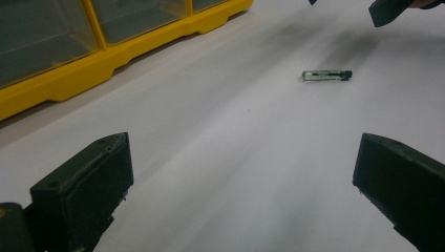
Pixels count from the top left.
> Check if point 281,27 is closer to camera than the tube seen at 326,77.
No.
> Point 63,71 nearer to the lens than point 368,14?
Yes.
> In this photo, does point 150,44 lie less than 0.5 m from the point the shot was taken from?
Yes.
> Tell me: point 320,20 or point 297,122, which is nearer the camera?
Point 297,122.
